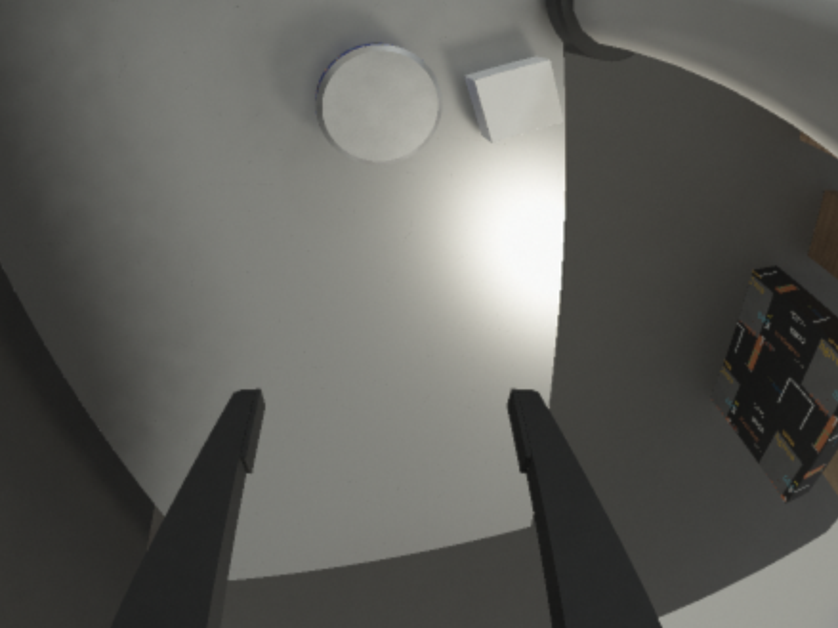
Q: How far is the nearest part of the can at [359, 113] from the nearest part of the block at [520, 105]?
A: 1 inch
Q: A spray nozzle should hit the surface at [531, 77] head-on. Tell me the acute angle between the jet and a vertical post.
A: 1°
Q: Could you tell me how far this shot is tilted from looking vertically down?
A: 35°
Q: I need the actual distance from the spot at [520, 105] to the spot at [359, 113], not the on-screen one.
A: 5 inches
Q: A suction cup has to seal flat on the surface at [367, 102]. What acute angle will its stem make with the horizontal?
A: 90°
